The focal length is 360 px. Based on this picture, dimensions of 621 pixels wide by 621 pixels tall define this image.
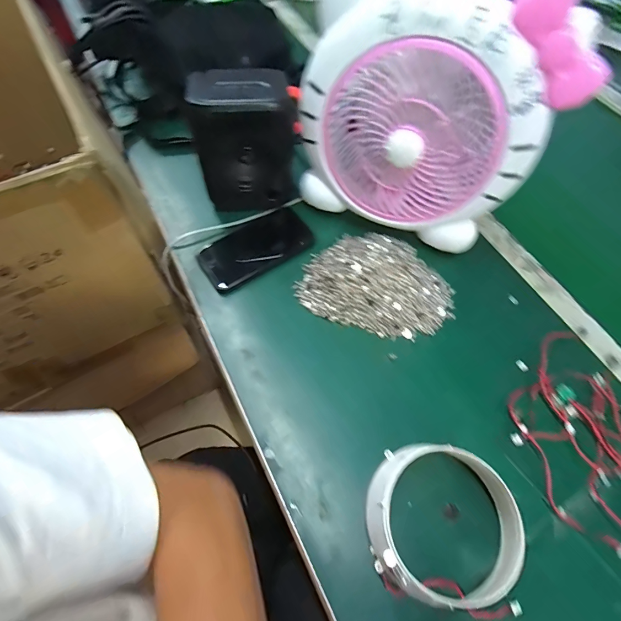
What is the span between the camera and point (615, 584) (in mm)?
316

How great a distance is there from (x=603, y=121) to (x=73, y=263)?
1201 mm

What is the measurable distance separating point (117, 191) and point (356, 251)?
11.14 inches

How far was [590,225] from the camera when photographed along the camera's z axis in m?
1.011

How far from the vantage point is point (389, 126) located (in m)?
0.376

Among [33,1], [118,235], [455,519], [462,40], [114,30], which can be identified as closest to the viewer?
[462,40]

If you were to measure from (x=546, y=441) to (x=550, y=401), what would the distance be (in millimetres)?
44

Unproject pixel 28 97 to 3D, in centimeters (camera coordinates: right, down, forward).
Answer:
(-61.8, -46.7, 78.7)

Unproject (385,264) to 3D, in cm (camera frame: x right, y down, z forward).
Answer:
(9.4, -5.8, 44.9)

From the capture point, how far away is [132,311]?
0.538 m

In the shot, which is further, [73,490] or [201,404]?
[201,404]

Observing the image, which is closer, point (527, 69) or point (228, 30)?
point (527, 69)

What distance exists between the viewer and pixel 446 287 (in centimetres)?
45.9

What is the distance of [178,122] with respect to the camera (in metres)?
0.541

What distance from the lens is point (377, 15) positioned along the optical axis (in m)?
0.323

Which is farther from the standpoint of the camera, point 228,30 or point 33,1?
point 33,1

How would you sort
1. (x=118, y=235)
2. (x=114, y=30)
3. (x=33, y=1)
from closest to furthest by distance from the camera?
1. (x=118, y=235)
2. (x=114, y=30)
3. (x=33, y=1)

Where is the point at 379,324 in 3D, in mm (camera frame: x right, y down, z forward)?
(82, 16, 426)

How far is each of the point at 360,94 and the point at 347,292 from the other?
21.0 cm

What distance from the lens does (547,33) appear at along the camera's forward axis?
0.294 m

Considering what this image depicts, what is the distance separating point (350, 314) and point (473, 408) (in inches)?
6.61

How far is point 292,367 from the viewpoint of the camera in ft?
1.312

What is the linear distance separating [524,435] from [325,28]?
1.528 feet
